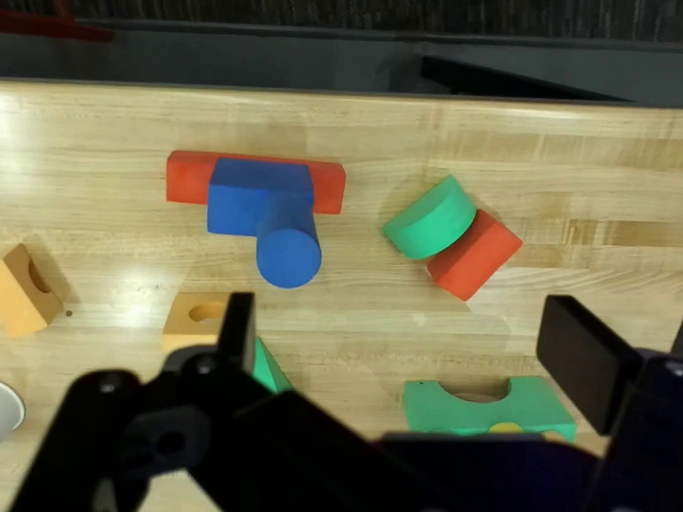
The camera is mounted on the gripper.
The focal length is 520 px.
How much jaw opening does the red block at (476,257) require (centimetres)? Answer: 4.4 cm
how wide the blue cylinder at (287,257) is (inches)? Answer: 1.3 in
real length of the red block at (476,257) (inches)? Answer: 3.1 in
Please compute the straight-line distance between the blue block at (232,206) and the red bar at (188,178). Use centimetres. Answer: 7.9 cm
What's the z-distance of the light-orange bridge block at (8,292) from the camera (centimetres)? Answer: 46.9 cm
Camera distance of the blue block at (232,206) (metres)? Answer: 0.364 m
